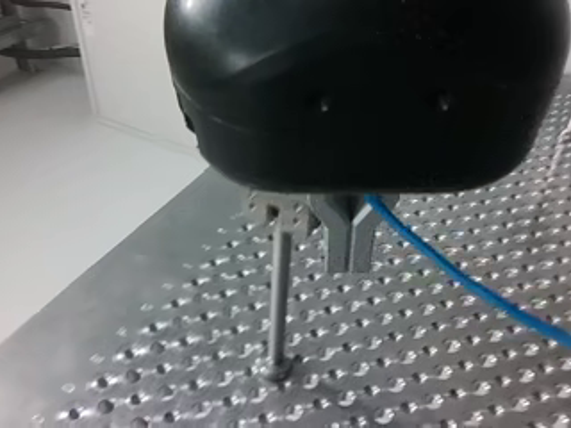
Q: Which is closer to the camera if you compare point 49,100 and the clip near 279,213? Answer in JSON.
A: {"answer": "clip near 279,213"}
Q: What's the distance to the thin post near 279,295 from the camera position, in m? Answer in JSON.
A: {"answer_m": 0.247}
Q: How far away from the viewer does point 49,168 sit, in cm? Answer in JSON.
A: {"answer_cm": 159.4}
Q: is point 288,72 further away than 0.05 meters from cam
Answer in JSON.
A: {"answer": true}
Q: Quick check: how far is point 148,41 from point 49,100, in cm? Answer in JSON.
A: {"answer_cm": 58.1}
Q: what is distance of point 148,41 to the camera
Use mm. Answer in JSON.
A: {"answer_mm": 1498}
